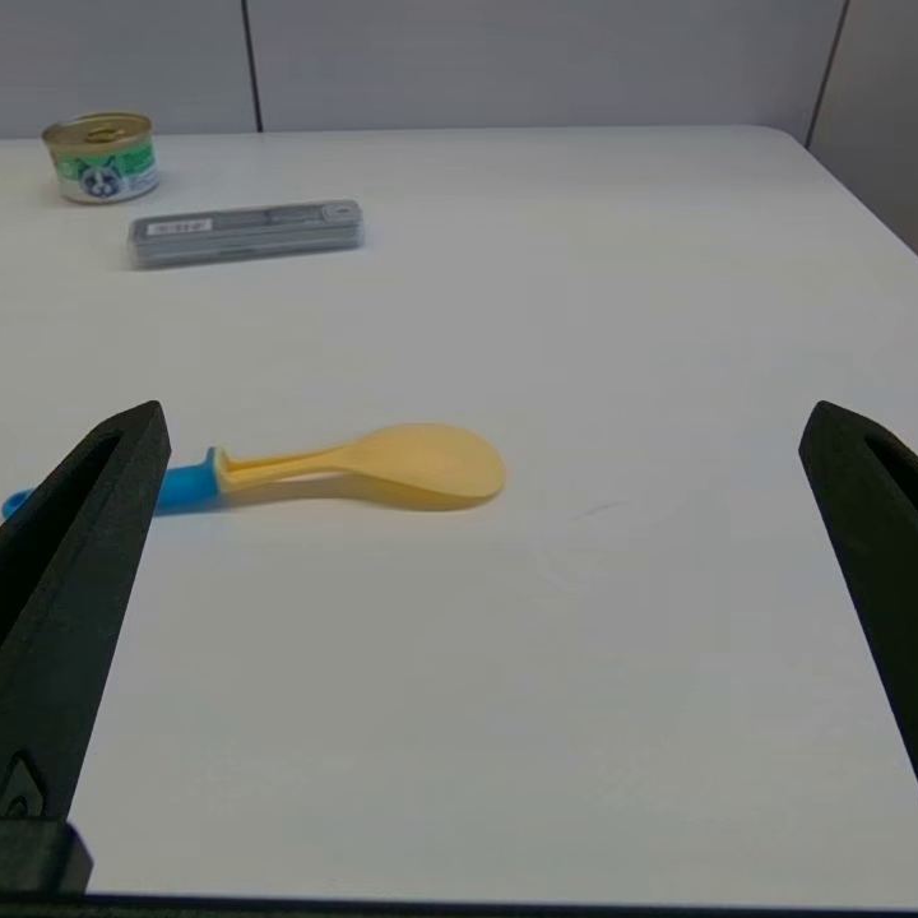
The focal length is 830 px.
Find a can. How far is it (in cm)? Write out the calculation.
Location: (101, 144)
Edges: (54, 163), (152, 151)
Size in pixels = sqrt((152 - 54)^2 + (163 - 151)^2) = 99 px
Real size ≈ 6.7 cm
Depth = focal length * real size / size in pixels = 830 * 6.7 / 99 = 56.2 cm
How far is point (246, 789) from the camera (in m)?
0.254
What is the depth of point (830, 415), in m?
0.119
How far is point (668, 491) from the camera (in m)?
0.344
